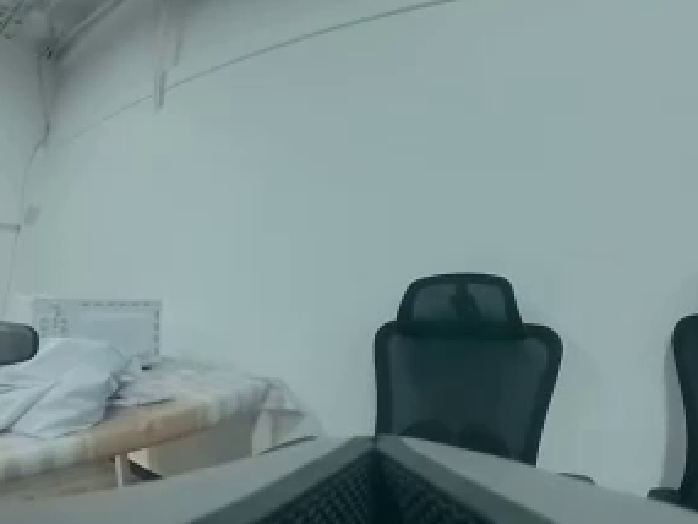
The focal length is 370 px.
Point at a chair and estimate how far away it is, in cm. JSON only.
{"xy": [469, 363], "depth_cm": 95.5}
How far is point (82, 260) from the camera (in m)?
1.925
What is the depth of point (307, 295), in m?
1.273
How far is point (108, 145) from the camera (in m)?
1.920
